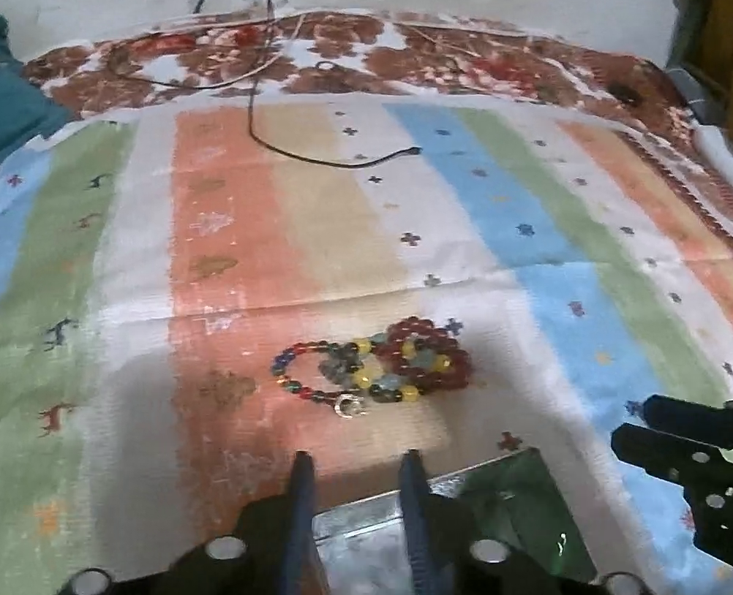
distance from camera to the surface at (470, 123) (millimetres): 682
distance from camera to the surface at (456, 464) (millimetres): 292
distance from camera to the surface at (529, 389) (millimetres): 343
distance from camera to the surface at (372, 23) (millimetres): 843
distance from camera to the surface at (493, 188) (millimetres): 544
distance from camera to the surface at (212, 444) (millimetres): 274
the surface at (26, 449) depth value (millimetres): 244
